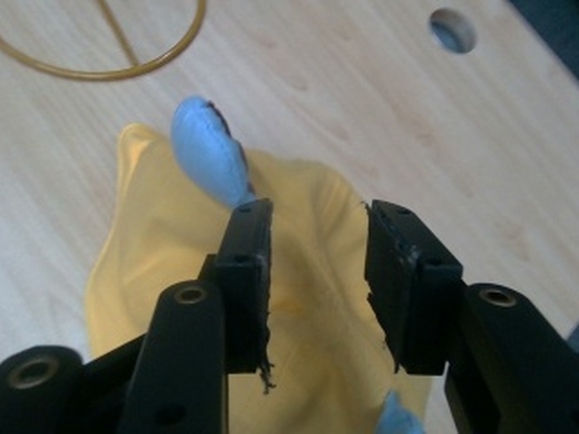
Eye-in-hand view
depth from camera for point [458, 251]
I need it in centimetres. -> 30.4 centimetres
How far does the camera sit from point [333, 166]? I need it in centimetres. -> 29.3 centimetres
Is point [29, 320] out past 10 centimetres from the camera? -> yes
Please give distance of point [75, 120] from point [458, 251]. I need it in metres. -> 0.287 metres
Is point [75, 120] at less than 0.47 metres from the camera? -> yes
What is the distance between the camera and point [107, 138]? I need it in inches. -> 10.0 inches
